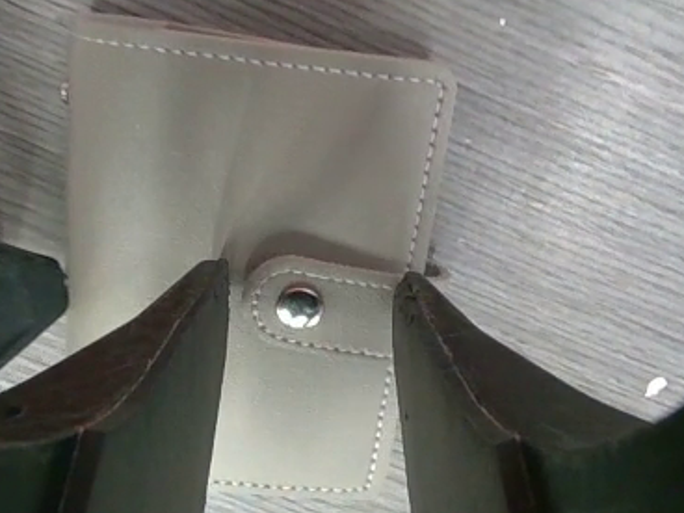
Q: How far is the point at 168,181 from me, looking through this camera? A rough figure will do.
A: 15 centimetres
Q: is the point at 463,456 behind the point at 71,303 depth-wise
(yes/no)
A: No
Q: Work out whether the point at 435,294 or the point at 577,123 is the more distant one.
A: The point at 577,123
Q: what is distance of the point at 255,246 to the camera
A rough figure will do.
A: 15 centimetres
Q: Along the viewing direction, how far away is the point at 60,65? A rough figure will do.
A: 15 centimetres
